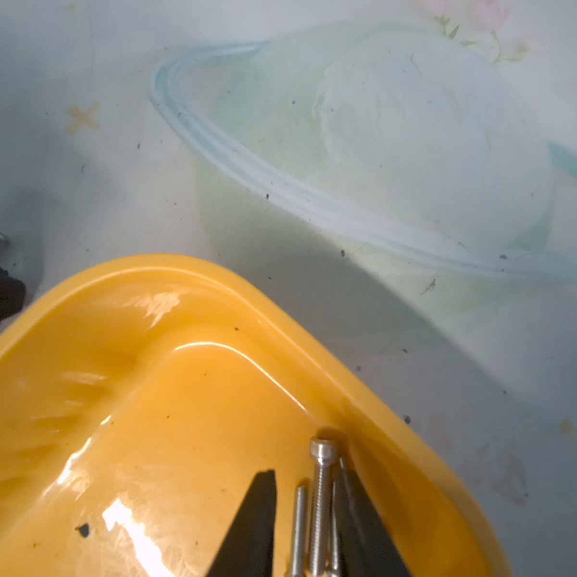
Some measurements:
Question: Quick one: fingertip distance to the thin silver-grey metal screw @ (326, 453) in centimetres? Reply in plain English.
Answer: The straight-line distance between the gripper tips and the thin silver-grey metal screw @ (326, 453) is 3.8 centimeters.

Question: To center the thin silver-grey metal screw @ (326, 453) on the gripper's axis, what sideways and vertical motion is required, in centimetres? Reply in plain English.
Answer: In gripper coordinates, pointing the fingers straight at the thin silver-grey metal screw @ (326, 453) calls for a shift of 1.1 centimeters right and 2.3 centimeters down.

